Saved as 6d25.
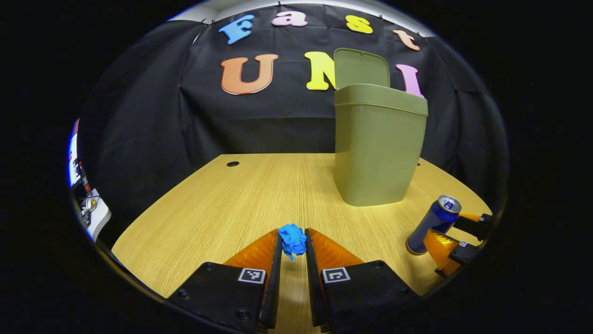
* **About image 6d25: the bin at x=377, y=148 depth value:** 22.7 centimetres
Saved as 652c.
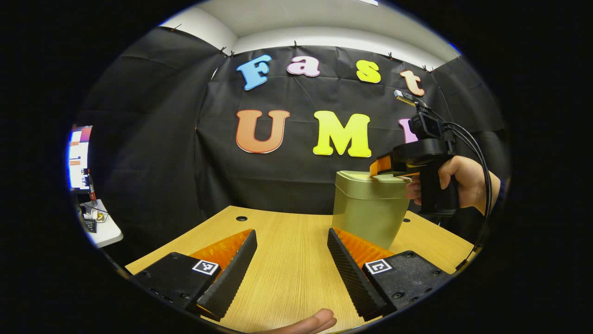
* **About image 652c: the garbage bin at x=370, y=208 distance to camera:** 28.4 centimetres
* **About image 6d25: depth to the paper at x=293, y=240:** 12.1 centimetres
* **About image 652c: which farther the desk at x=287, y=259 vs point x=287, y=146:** point x=287, y=146
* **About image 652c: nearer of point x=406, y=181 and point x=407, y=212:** point x=406, y=181
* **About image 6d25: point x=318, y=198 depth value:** 32.4 centimetres
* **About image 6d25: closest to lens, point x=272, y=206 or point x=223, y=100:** point x=272, y=206
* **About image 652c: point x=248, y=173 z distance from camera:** 76.9 centimetres
